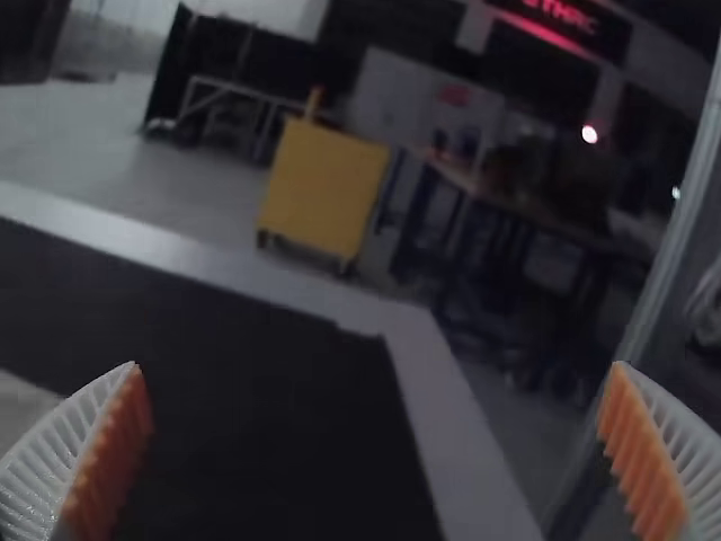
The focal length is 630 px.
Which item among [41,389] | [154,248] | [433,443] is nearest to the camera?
[41,389]

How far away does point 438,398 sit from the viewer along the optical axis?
0.828m

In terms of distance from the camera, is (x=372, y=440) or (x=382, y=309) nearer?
(x=372, y=440)

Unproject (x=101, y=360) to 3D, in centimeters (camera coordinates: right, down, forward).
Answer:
(-28.2, 8.0, 59.8)

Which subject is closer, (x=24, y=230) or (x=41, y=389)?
(x=41, y=389)

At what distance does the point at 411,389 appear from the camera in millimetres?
827

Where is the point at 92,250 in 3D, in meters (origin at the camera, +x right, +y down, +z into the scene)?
(-0.437, -0.053, 0.896)

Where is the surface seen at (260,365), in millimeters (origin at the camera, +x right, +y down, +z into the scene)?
(-130, 98, 735)

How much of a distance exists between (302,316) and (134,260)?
284mm

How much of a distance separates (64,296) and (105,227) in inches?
14.75

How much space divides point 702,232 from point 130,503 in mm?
843

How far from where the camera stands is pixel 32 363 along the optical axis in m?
0.528

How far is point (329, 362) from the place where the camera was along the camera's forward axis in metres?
0.821

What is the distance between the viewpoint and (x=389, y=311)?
3.753ft

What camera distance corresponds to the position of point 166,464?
0.476 m

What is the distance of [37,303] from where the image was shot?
25.55 inches

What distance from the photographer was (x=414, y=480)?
0.600 m

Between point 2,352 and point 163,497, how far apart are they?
0.245m

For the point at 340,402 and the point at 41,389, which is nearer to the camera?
the point at 41,389

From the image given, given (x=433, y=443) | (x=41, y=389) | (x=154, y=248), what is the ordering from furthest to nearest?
(x=154, y=248) > (x=433, y=443) > (x=41, y=389)

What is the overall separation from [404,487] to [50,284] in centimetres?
51.2

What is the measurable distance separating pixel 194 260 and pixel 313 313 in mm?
236

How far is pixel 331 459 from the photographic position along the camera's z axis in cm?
58.8
